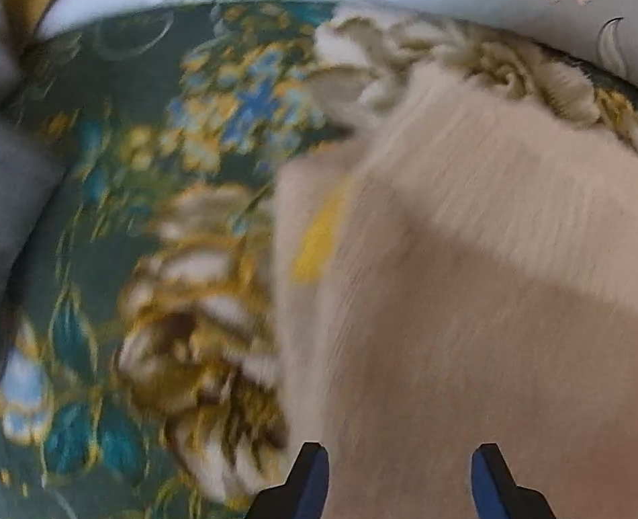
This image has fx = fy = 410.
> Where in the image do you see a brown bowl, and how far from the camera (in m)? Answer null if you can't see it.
null
> How far do you reckon the beige fuzzy garment at [523, 343] is from the spot at pixel [565, 470]? Answer null if you can't see it.
About 0.060 metres
> Give the depth of the spot at pixel [148, 468] relative to the camera.
About 0.213 metres
> Taking depth into account, what's the distance between the spot at pixel [442, 238] and the spot at pixel [430, 313]?
About 0.027 metres
